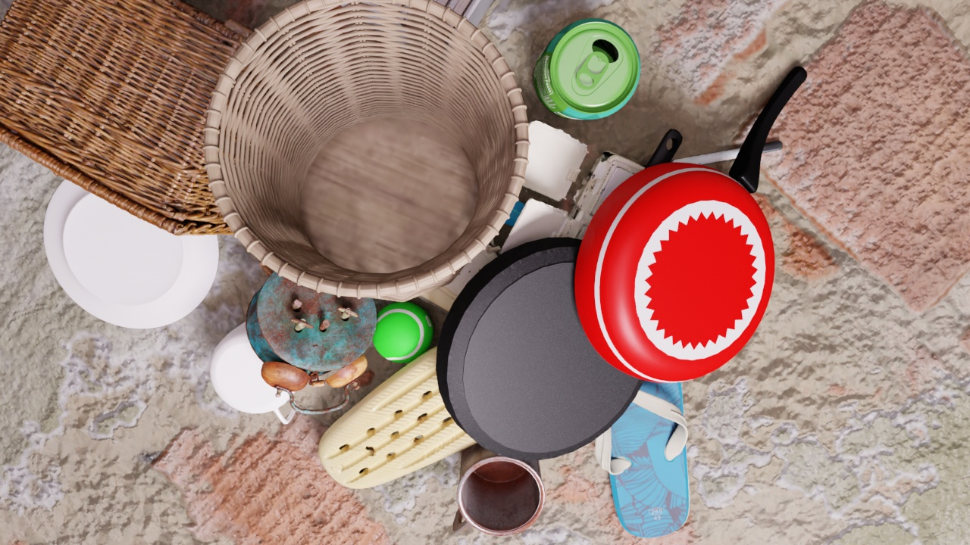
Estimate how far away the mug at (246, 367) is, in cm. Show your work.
Edges: (229, 333), (286, 425)
Actual size ≈ 11.7 cm
Apparent size = √((286 − 229)² + (425 − 333)²) = 108 px
Focal length ≈ 700 px
Distance from the camera = focal length × actual size / apparent size = 700 × 11.7 / 108 = 75.8 cm
